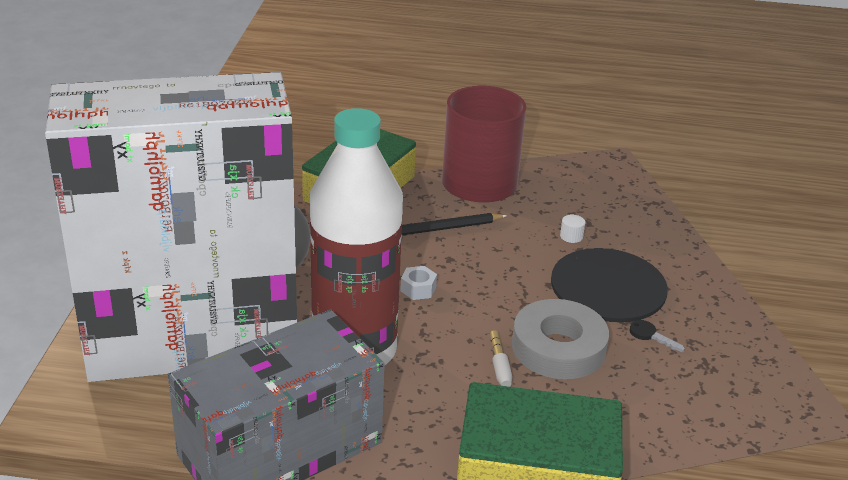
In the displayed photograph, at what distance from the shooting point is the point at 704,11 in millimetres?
1391

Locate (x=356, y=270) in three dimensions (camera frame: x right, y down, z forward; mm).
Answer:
(-46, 21, 762)

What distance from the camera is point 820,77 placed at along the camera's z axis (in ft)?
4.112

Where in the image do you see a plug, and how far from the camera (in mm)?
[500,361], 817 mm

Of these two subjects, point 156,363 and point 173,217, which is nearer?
point 173,217

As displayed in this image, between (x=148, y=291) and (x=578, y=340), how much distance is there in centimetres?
31.2

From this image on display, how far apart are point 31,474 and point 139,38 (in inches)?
96.68

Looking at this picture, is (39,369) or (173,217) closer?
(173,217)

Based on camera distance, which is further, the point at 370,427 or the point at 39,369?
the point at 39,369

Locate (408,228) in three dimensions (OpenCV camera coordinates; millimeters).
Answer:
(-13, -10, 958)

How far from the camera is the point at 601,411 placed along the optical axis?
29.15 inches

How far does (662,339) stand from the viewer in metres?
0.858

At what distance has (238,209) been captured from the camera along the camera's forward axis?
2.420 ft

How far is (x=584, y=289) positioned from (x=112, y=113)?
402 mm

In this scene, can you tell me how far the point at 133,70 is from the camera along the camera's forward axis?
289.3 centimetres

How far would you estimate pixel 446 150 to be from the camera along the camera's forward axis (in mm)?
1007

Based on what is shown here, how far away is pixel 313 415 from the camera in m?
0.701

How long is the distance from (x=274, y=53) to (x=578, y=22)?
1.219ft

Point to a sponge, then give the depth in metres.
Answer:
(539, 436), 0.719 metres
